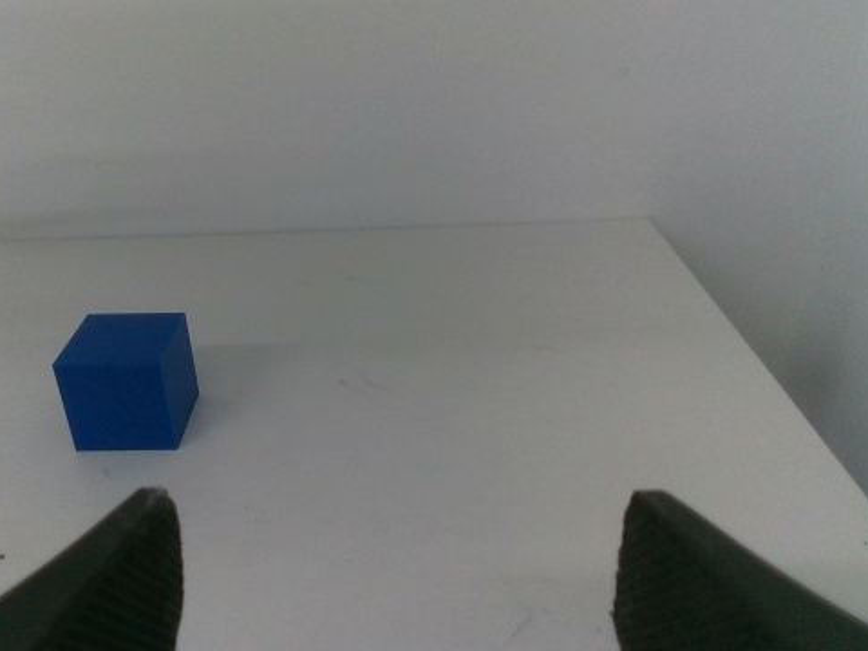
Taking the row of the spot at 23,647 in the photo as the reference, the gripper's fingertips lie above it.
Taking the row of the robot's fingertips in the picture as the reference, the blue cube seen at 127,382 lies above it.
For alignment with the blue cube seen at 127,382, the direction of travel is left.
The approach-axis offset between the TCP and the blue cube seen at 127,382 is 25.5 centimeters.
